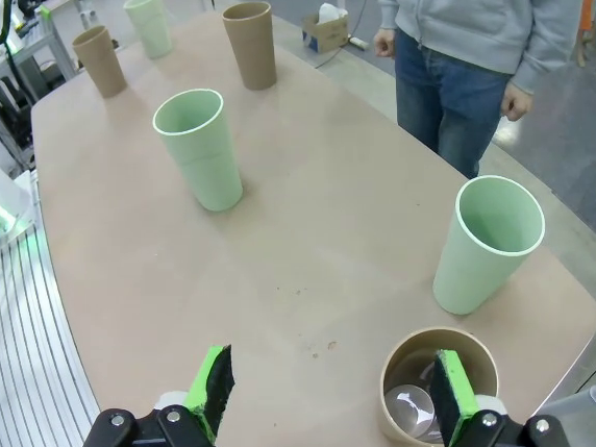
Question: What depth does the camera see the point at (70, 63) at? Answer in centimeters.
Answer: I'd say 191.4 centimeters.

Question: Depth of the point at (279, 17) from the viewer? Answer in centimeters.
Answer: I'd estimate 283.5 centimeters.

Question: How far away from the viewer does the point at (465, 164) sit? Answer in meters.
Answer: I'd say 0.911 meters.

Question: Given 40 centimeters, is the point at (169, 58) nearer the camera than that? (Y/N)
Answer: N.

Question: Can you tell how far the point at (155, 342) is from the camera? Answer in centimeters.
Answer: 42.7 centimeters.

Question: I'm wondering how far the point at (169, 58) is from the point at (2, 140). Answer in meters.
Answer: They're about 1.813 meters apart.

